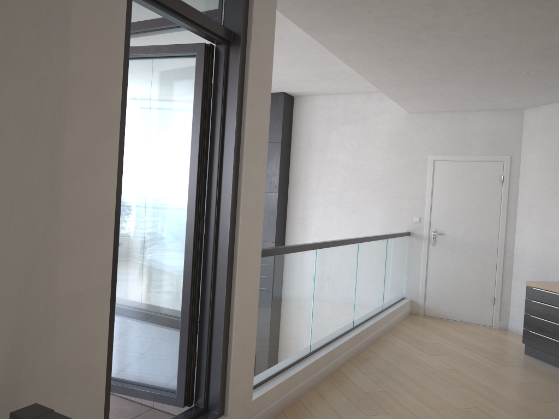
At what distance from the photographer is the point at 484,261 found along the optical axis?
19.9ft

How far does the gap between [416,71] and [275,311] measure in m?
2.68

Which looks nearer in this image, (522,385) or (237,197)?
(237,197)

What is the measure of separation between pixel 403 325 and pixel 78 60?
16.6 ft

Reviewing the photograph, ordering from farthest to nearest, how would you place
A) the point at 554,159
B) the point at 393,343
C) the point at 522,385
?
the point at 554,159 > the point at 393,343 > the point at 522,385

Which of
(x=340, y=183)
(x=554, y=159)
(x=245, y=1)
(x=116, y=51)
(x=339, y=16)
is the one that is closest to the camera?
(x=116, y=51)

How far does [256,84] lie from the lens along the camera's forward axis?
2.73m

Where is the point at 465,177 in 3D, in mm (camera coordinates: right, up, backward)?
(2370, 414, -6173)

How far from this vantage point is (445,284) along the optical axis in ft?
20.6

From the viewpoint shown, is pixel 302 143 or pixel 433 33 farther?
pixel 302 143

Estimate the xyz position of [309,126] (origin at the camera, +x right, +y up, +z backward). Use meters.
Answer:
(0.45, 1.24, -7.22)

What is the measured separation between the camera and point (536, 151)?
223 inches

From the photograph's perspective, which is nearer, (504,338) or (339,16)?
(339,16)

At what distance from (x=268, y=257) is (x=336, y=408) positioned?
1.18 metres

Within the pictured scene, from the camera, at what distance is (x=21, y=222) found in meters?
1.09

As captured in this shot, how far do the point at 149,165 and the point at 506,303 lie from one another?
4.93 metres

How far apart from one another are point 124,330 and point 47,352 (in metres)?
1.32

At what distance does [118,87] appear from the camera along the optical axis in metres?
1.86

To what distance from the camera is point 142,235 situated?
280cm

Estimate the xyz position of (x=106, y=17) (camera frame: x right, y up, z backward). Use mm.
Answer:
(-640, 709, -1788)

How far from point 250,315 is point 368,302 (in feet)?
8.46

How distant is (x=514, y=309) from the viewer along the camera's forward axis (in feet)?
19.2

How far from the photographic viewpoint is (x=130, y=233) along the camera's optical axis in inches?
111
